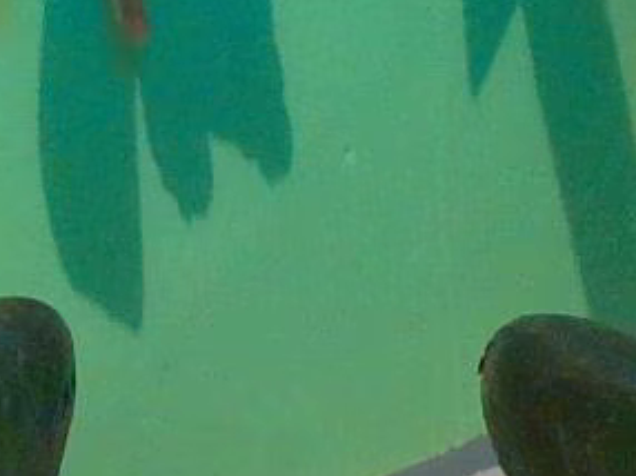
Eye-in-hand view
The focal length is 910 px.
Between the spot at pixel [241, 112] and the spot at pixel [528, 210], the one that comes first in depth is the spot at pixel [241, 112].
The spot at pixel [532, 397] and the spot at pixel [528, 210] sit about 20.2 centimeters from each other.
The spot at pixel [619, 470] is at a depth of 7.7 centimeters.
The z-distance from the camera to the spot at pixel [532, 397] is 9.3 centimeters.
From where the picture was taken, the spot at pixel [352, 163] is about 25.6 centimeters away.
Measured point to point, the spot at pixel [352, 163] and the spot at pixel [619, 470] are 18.4 centimeters apart.
The scene depth at the spot at pixel [394, 434] is 30.2 centimeters.
In camera coordinates, the spot at pixel [470, 121] has a depth of 26.7 centimeters.
